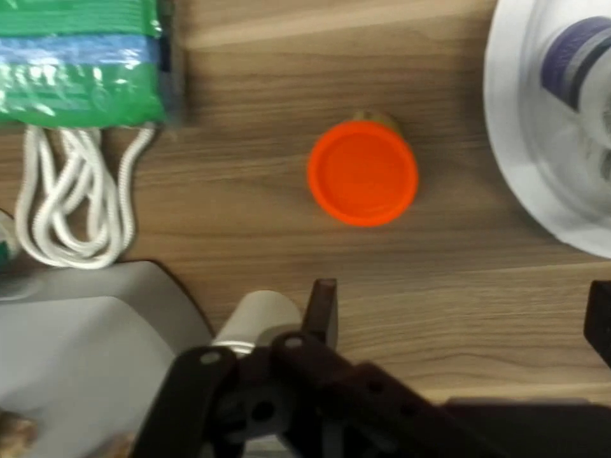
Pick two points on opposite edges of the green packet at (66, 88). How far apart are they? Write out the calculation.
Actual size: about 2.9 cm
Edge pixels: (66, 65), (66, 126)
Apparent size = 126 - 65 = 61 px
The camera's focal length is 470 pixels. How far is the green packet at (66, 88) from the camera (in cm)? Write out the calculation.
Depth = focal length * actual size / apparent size = 470 * 2.9 / 61 = 22.3 cm
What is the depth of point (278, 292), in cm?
31.8
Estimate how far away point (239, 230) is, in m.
0.296
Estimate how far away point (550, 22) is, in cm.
22.2
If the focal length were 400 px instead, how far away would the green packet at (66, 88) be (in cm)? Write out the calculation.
Depth = focal length * actual size / apparent size = 400 * 2.9 / 61 = 19.0 cm
